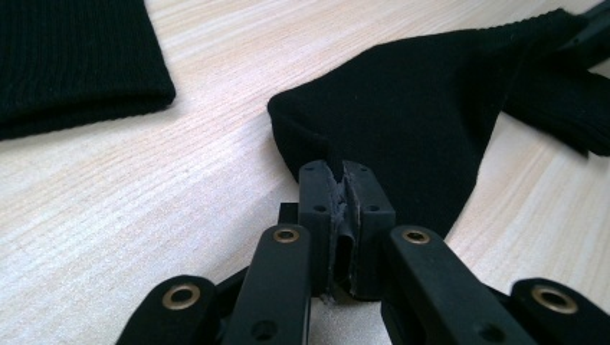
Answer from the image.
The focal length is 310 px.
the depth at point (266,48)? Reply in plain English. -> About 0.156 metres from the camera.
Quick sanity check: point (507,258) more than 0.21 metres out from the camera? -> nope
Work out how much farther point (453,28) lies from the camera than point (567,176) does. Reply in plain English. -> 0.050 metres more distance.
